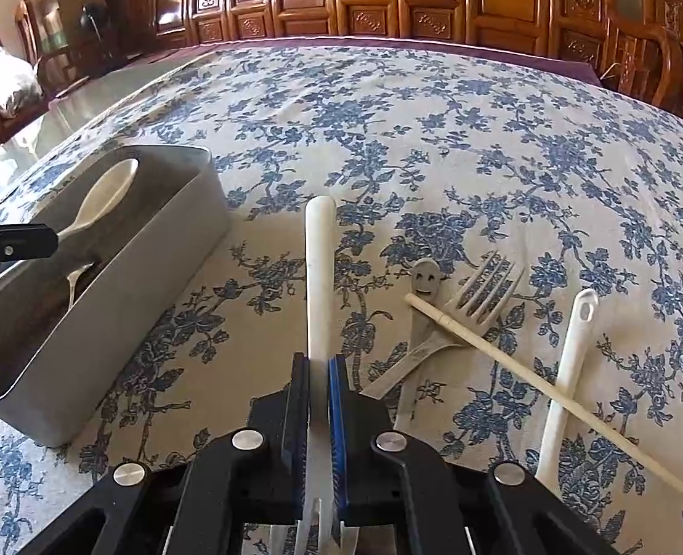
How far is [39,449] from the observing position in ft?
0.48

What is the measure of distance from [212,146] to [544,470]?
0.37m

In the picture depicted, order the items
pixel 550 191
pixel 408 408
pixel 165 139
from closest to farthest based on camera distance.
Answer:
pixel 408 408, pixel 550 191, pixel 165 139

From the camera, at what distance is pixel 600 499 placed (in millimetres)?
118

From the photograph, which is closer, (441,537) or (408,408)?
(441,537)

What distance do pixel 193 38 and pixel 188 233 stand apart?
1.64m

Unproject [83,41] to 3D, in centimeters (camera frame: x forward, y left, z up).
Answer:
(126.4, 124.4, 116.4)

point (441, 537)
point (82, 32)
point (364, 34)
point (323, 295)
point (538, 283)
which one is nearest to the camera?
point (441, 537)

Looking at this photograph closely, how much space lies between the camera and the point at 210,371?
0.18 metres

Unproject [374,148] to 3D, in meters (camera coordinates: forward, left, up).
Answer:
(0.311, -0.029, 0.110)

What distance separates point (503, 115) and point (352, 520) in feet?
1.33

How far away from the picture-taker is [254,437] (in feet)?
0.26

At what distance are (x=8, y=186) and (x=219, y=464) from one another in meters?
0.59

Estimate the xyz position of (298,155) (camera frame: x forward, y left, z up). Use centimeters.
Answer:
(31.8, 3.7, 10.6)

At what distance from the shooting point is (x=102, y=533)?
1.81 inches

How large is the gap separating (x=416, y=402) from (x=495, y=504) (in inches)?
4.05

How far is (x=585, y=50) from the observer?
0.82 m

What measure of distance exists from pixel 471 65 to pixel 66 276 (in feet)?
1.88

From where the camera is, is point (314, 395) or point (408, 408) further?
point (408, 408)

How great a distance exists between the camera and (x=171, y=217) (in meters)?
0.20

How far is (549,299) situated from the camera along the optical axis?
0.20 m

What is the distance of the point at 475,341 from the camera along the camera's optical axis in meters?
0.18

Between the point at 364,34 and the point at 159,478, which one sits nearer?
the point at 159,478
